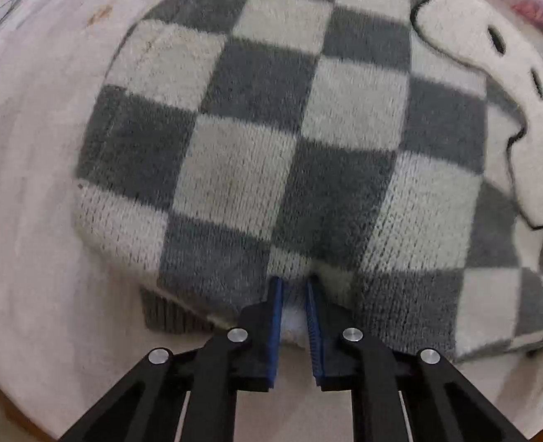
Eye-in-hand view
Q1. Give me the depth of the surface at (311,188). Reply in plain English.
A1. The surface at (311,188) appears at a camera distance of 115 mm.

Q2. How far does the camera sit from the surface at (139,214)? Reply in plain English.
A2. The camera sees the surface at (139,214) at a depth of 115 mm.

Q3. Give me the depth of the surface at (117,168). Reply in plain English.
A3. In camera coordinates, the surface at (117,168) has a depth of 116 mm.

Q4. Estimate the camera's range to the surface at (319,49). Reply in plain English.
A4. The range from the camera to the surface at (319,49) is 119 mm.

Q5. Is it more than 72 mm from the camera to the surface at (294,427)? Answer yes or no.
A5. Yes

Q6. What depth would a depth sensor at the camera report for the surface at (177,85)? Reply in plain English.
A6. Looking through the camera, the surface at (177,85) is about 119 mm away.

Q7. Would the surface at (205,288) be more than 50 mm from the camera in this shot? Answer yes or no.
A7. Yes

